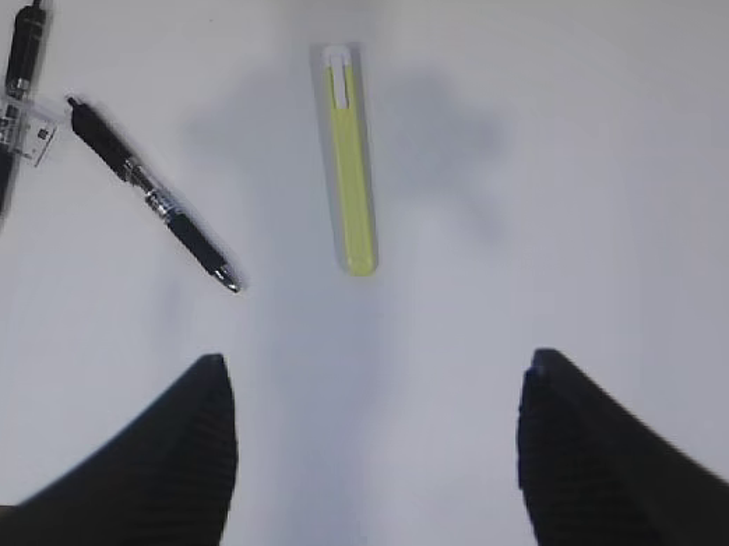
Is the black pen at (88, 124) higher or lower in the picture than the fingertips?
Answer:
higher
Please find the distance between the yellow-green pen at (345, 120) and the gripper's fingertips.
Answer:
about 26.8 centimetres
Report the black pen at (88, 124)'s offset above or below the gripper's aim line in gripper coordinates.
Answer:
down 3.5 centimetres
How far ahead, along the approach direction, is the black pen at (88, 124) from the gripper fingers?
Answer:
about 28.3 centimetres
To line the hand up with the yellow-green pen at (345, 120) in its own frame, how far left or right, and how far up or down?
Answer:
left 0.9 centimetres; down 2.9 centimetres
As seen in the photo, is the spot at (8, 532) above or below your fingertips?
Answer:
below
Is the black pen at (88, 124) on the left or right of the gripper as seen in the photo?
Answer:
left
